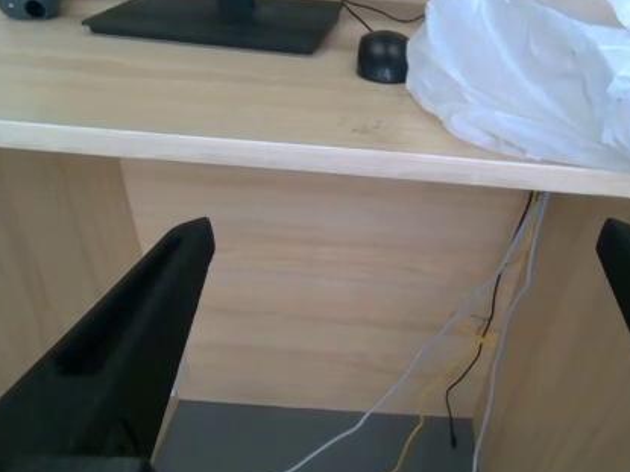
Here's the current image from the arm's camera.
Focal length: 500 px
the depth at the point at (460, 137)?
A) 35.1 cm
B) 19.0 cm
A)
Tell me which of the point at (614, 154) and the point at (187, 275) sits nearer to the lens.
A) the point at (187, 275)
B) the point at (614, 154)
A)
How far away from the viewer does the point at (430, 173) sit?
A) 32.7 cm
B) 191.1 cm
C) 106.1 cm
D) 58.9 cm
A)
Which has more distance from the camera: the point at (220, 199) or the point at (434, 413)?
A) the point at (434, 413)
B) the point at (220, 199)
A)
So how far away from us is the point at (41, 336) in this picture?
A) 79.5 cm
B) 118.8 cm
A)
For the log: distance between the point at (614, 154) and the point at (430, 173)?
A) 3.6 cm
B) 11.3 cm
C) 2.1 cm
D) 6.4 cm
B)
